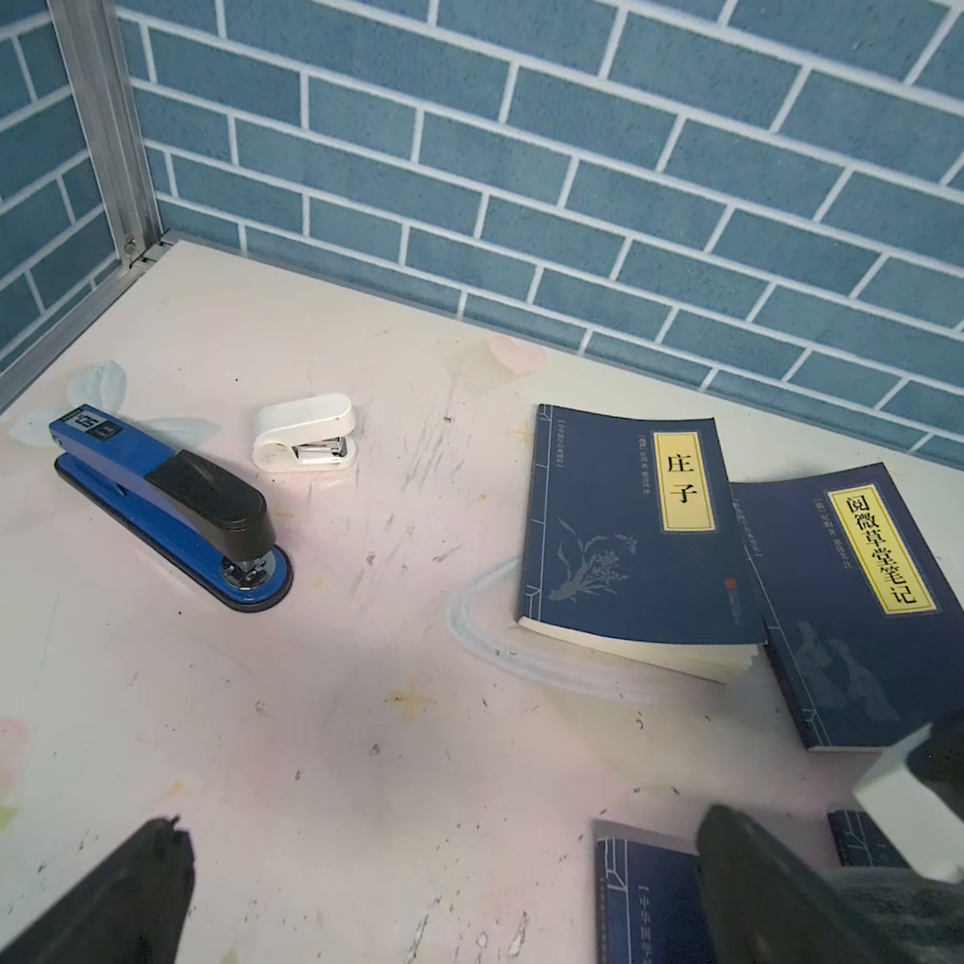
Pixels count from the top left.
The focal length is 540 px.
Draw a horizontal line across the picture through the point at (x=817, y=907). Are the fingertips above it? yes
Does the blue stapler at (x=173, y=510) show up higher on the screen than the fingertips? yes
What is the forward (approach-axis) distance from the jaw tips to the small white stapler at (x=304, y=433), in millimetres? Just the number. 253
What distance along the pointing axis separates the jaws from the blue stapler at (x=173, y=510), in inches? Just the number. 7.0
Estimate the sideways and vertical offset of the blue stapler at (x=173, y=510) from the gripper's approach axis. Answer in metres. left: 0.134 and down: 0.031
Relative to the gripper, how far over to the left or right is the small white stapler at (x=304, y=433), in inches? left: 3.3
